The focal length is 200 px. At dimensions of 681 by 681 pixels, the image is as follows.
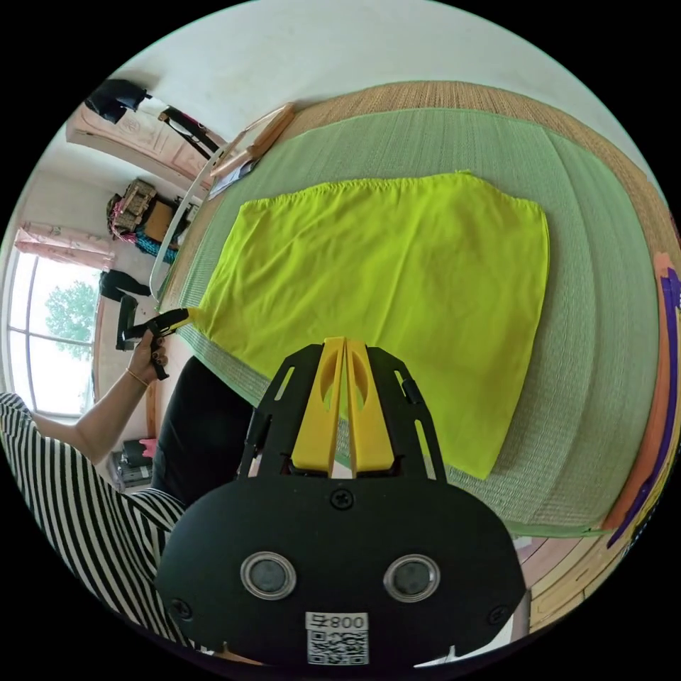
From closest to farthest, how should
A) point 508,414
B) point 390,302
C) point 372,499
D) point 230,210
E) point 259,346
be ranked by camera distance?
point 372,499 < point 508,414 < point 390,302 < point 259,346 < point 230,210

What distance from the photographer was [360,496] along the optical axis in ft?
0.151

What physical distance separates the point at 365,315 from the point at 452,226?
0.185 metres

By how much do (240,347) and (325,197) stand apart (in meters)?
0.379

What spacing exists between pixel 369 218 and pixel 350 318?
188mm

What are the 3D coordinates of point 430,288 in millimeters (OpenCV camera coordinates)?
(123, -79, 240)

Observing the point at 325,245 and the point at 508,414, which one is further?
the point at 325,245

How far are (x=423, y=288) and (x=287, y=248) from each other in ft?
0.951

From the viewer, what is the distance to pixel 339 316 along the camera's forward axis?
31.0 centimetres

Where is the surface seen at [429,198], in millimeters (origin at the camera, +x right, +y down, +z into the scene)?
(145, -237, 243)

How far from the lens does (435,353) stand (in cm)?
22.9

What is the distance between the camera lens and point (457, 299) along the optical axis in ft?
0.725

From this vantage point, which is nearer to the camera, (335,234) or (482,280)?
(482,280)

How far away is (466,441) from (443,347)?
0.120m

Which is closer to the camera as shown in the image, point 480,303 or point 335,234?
point 480,303

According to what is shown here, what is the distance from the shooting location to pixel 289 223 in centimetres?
40.2

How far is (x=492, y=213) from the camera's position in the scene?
197mm

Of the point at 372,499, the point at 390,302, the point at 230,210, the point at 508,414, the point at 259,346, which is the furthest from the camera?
the point at 230,210

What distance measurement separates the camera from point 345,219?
1.084 ft

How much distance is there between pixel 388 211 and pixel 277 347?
1.030ft

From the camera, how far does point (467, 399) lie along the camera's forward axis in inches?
8.03

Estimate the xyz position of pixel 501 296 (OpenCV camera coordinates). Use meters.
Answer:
(0.204, -0.065, 0.193)

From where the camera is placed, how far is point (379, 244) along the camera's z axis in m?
0.291
